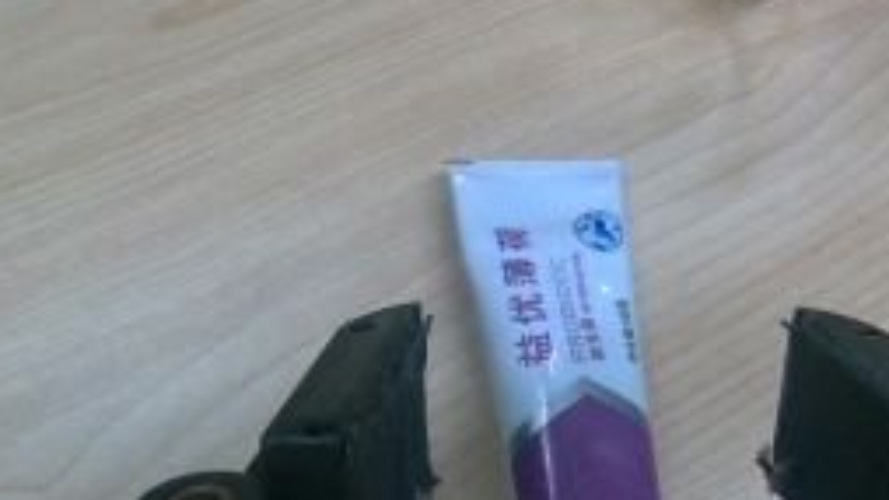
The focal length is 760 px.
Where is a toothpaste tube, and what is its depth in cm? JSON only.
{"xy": [544, 229], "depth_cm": 18.7}
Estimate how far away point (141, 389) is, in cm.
18.6
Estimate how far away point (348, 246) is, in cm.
19.8
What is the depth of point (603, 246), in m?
0.189
